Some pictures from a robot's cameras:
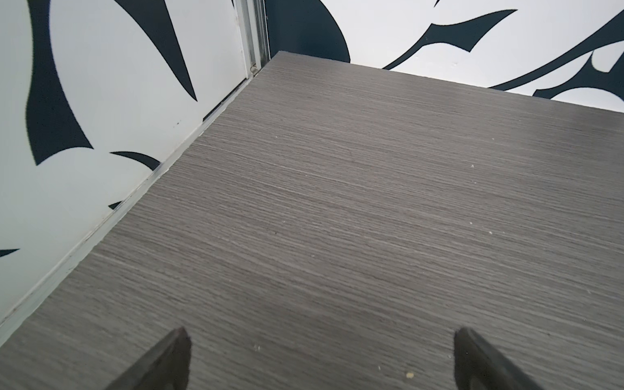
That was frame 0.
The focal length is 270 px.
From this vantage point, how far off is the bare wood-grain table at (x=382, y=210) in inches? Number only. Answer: 9.0
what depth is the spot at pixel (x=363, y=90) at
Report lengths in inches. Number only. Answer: 14.0
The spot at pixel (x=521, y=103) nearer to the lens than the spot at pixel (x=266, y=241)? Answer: no
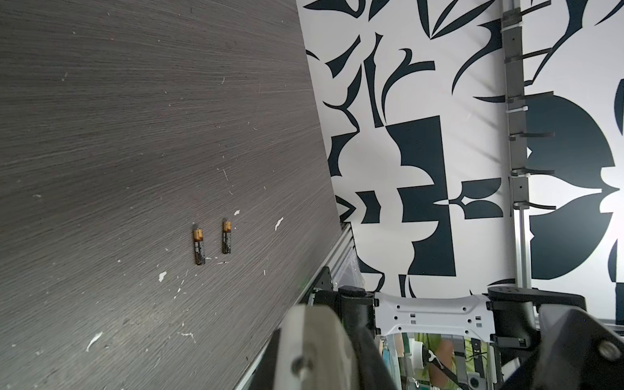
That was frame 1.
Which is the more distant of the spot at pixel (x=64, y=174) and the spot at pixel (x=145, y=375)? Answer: spot at pixel (x=145, y=375)
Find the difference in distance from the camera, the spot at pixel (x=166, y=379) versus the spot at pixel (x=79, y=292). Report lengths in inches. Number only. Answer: 2.5
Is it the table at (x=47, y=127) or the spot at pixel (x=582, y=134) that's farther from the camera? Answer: spot at pixel (x=582, y=134)
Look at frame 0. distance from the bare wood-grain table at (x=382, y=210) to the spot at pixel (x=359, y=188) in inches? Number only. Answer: 1.2
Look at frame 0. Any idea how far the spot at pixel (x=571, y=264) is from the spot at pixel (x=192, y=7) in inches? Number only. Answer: 17.7
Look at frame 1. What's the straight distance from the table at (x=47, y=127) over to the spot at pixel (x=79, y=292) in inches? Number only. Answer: 5.3
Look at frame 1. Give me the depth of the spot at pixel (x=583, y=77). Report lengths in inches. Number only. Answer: 20.9
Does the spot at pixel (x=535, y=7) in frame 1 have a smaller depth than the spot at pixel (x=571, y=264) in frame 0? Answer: no
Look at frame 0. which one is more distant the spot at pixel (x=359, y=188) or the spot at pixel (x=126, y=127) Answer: spot at pixel (x=126, y=127)
